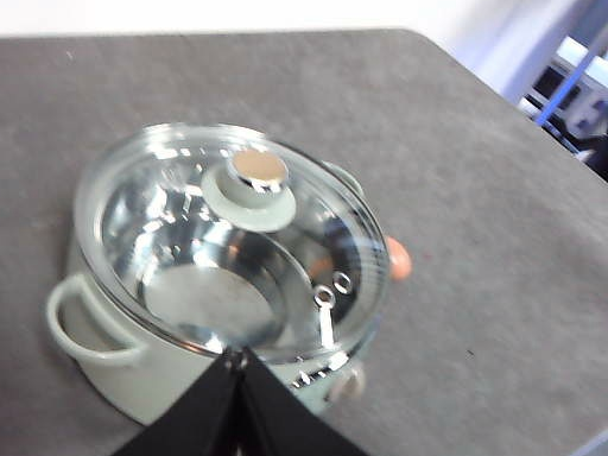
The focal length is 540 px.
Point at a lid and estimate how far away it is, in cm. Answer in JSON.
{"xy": [268, 270], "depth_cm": 51.9}
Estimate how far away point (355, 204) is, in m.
0.457
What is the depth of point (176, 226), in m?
0.489
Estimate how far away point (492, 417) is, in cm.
51.5
